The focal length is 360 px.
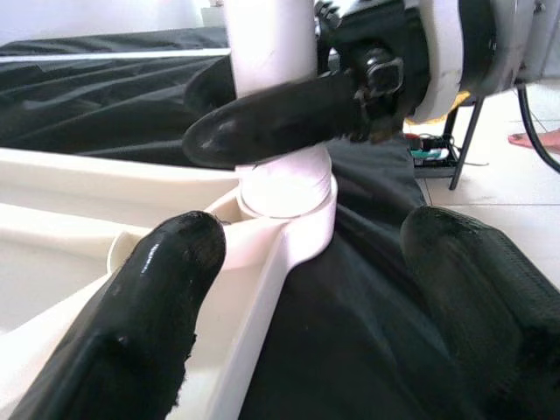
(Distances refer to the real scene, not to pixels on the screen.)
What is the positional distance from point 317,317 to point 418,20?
0.148 m

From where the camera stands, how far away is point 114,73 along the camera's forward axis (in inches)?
19.36

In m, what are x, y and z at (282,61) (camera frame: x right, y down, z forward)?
(0.001, -0.059, 0.139)

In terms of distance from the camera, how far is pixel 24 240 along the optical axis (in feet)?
0.794

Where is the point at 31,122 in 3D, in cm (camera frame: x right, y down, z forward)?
(-28.1, -9.8, 39.9)

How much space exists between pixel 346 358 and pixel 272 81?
13.6 cm

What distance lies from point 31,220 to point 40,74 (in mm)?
384

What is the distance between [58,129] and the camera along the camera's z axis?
373 mm

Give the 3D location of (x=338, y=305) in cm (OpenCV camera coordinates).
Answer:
(3.4, 5.5, 19.9)

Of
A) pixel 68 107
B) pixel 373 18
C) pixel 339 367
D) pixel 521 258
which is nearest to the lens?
pixel 521 258

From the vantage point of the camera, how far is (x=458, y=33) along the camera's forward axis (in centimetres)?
12.1

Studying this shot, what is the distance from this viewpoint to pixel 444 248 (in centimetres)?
7.5

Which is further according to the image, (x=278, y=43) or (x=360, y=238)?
(x=360, y=238)

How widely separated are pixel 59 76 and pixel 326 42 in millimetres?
516

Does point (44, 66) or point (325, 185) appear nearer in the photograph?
point (325, 185)

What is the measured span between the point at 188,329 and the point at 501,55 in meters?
0.143

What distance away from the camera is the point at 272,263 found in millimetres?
186

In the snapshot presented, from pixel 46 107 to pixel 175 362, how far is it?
46.4 cm

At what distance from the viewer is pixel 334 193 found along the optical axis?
209 millimetres

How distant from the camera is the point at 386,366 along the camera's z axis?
6.76 inches

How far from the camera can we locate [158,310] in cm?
6.3

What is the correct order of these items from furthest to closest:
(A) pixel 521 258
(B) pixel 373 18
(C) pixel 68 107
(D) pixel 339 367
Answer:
(C) pixel 68 107
(D) pixel 339 367
(B) pixel 373 18
(A) pixel 521 258

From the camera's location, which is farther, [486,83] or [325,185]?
[325,185]
